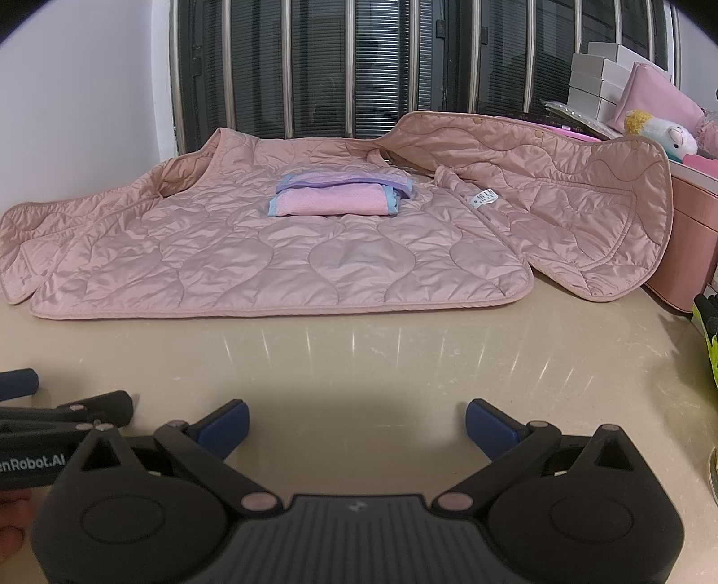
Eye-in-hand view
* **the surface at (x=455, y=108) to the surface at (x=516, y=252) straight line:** 60.0cm
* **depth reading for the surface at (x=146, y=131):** 62.8cm
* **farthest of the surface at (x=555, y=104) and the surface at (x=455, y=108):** The surface at (x=455, y=108)
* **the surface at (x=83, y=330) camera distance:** 20.7cm
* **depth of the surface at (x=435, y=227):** 32.7cm
